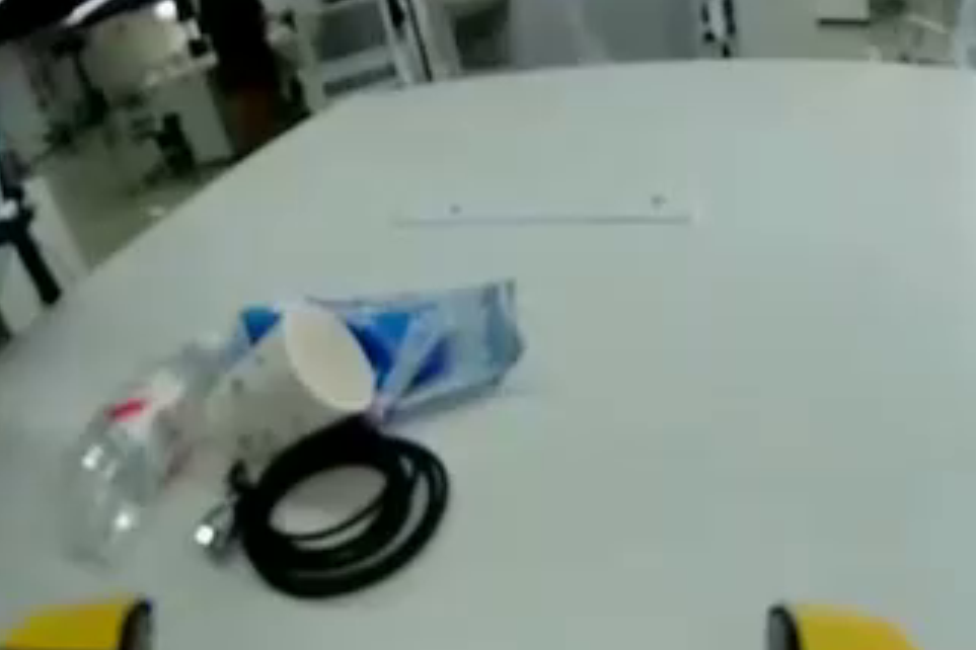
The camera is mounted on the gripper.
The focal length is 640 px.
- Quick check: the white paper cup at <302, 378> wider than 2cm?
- yes
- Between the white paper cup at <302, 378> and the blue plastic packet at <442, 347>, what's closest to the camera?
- the white paper cup
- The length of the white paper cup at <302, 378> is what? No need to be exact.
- 10cm
